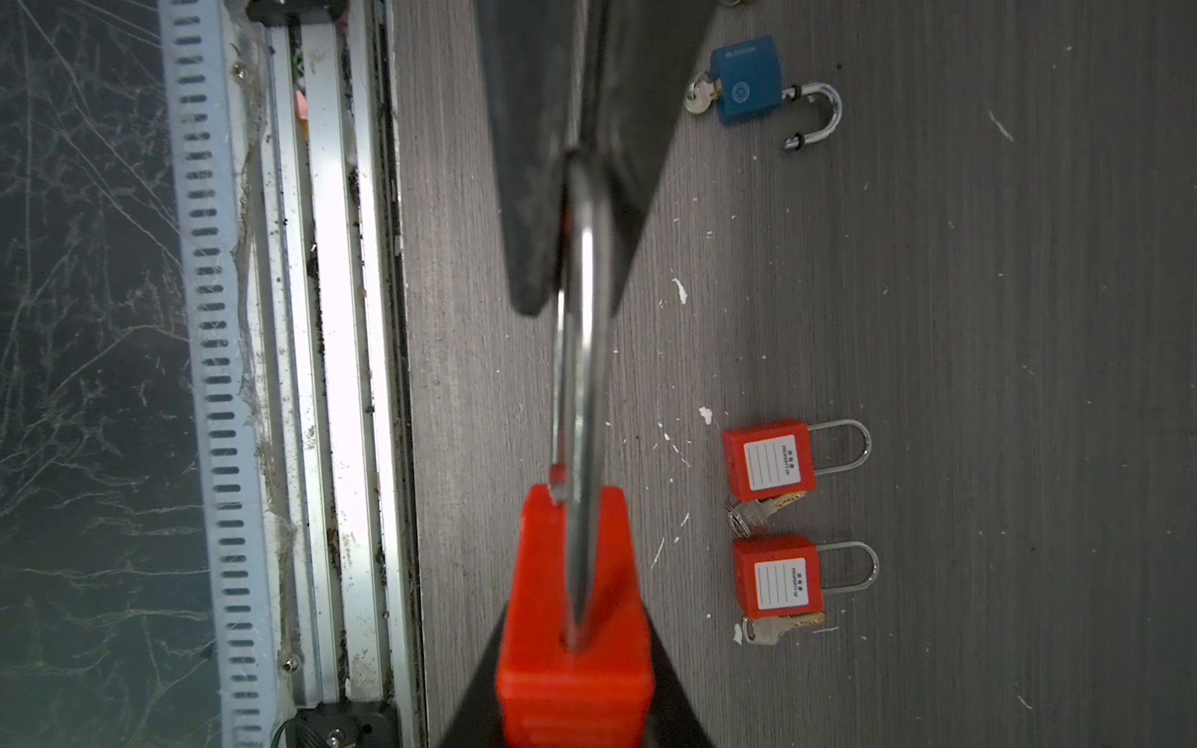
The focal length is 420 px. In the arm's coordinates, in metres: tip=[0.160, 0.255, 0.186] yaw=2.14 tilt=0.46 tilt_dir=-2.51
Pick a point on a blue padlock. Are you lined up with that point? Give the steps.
Blue padlock: at (745, 81)
Where the gripper would land: (569, 617)
Offset right in the picture: about 0.101 m
Offset up in the picture: about 0.211 m
Picture right, in the arm's axes = (cos(yaw), sin(yaw)) = (cos(2.14), sin(2.14)) = (-0.539, 0.842)
Picture up, in the arm's axes = (-sin(yaw), cos(yaw)) = (-0.842, -0.539)
Move = offset right * picture right + offset up * picture up = 0.101 * (-0.539, 0.842) + 0.211 * (-0.842, -0.539) = (-0.232, -0.029) m
Goal = tip + move = (0.160, 0.255) + (-0.232, -0.029) = (-0.072, 0.226) m
Distance to move = sqrt((-0.232)^2 + (-0.029)^2) = 0.234 m
Lined up (within 0.02 m)? 0.234 >= 0.02, so no
